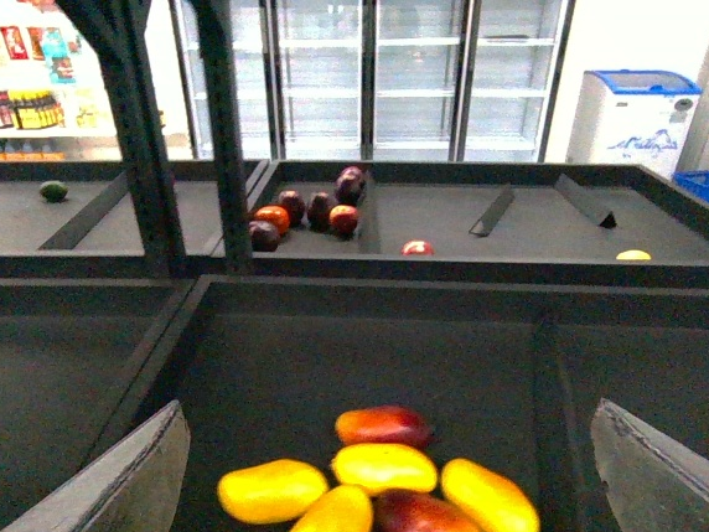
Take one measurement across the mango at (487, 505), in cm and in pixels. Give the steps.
Actual span: about 6.0 cm
Opposite edges: (475, 520), (510, 481)
Span in the image = sqrt((510 - 475)^2 + (520 - 481)^2) = 52 px
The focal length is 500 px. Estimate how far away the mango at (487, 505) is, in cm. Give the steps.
Distance from the camera = focal length * actual span / span in the image = 500 * 6.0 / 52 = 57.7 cm
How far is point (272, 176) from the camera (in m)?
1.517
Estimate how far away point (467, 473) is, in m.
0.566
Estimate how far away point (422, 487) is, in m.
0.559
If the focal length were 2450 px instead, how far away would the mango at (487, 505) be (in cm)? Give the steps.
Distance from the camera = focal length * actual span / span in the image = 2450 * 6.0 / 52 = 282.7 cm
